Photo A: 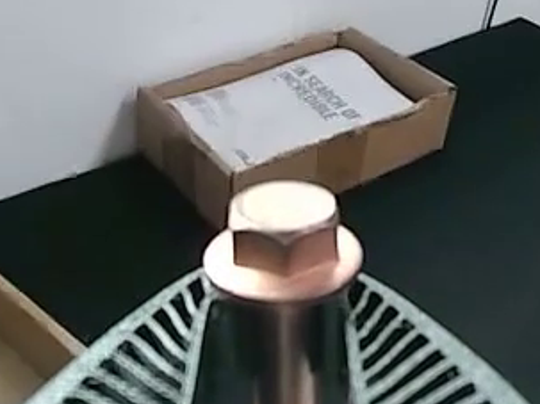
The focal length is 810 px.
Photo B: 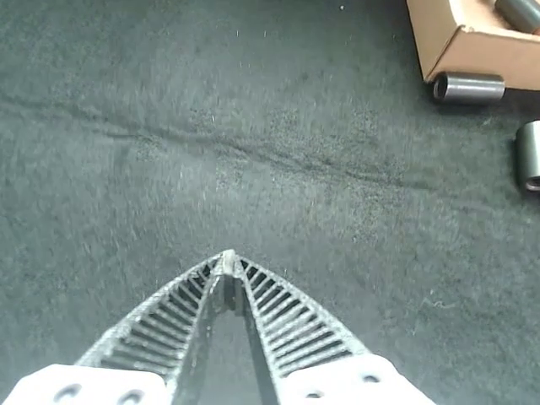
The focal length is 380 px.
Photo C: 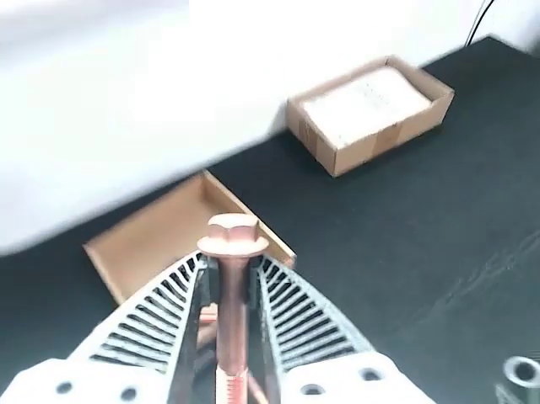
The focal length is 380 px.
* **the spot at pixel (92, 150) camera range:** 45.3 cm
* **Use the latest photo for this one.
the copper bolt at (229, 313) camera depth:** 12.7 cm
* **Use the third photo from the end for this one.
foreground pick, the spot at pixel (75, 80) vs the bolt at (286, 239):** The bolt at (286, 239)
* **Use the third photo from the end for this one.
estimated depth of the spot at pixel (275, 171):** 46.7 cm
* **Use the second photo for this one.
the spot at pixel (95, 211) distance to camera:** 17.7 cm
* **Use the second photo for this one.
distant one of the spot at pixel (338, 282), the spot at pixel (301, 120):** The spot at pixel (301, 120)
